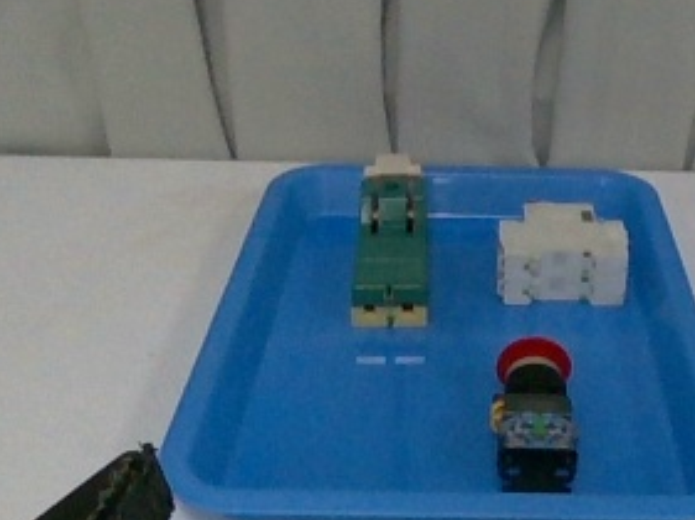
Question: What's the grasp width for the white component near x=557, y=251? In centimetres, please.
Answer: Approximately 7.5 cm

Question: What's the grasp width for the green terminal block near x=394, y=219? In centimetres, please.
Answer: Approximately 4.0 cm

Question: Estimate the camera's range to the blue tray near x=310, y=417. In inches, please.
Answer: Approximately 19.8 in

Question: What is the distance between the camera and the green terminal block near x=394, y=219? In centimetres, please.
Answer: Approximately 60.9 cm

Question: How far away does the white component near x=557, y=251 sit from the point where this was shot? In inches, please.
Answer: Approximately 22.8 in

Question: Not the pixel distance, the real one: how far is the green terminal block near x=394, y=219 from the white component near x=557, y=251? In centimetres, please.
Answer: Approximately 10.4 cm

